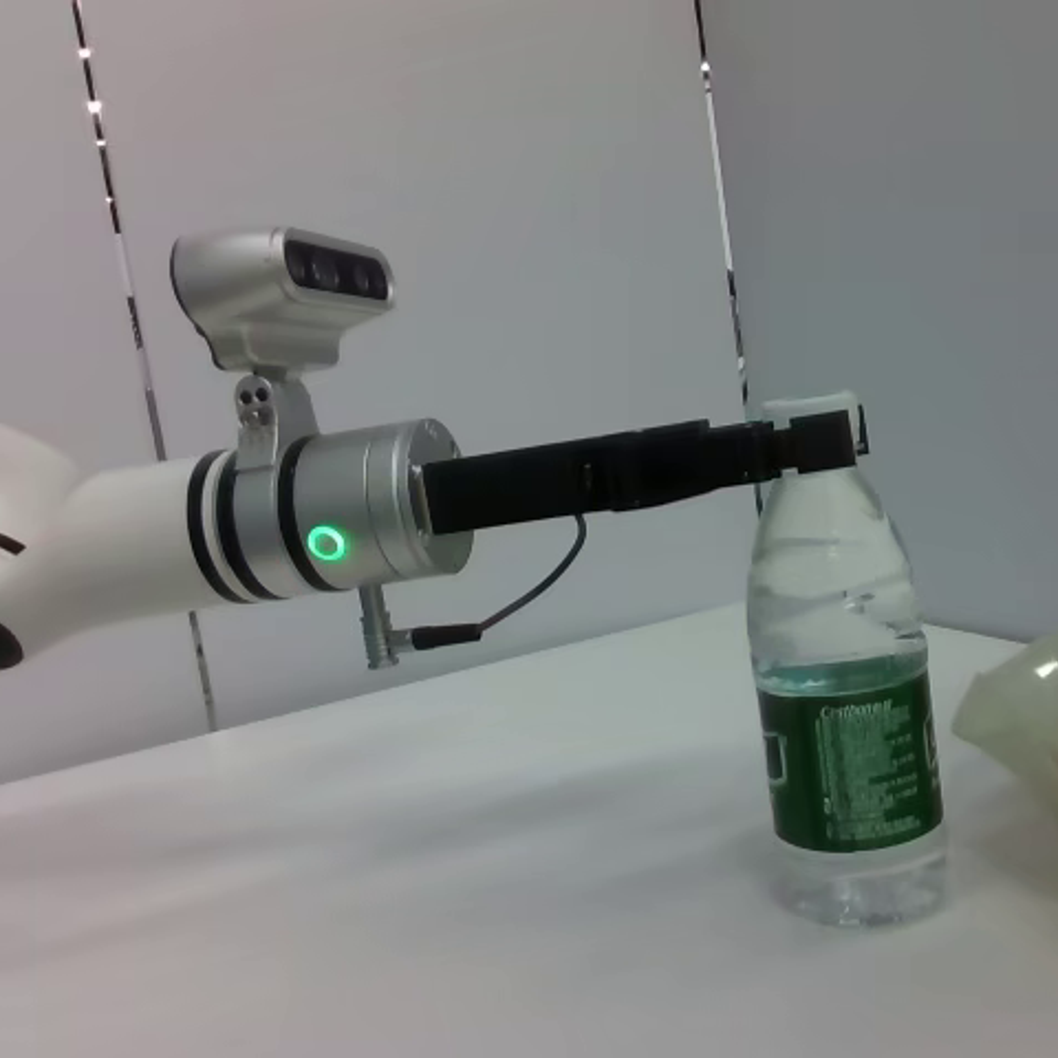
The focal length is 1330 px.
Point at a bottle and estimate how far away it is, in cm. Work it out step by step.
Pixel: (838, 644)
Opposite edges: (818, 473), (870, 924)
Size in the image = √((870 − 818)² + (924 − 473)²) = 454 px
Actual size ≈ 15.1 cm
Depth = focal length × actual size / size in the image = 1330 × 15.1 / 454 = 44.2 cm
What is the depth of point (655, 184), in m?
0.952
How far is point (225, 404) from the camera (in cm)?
83.8
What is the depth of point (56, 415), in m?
0.798
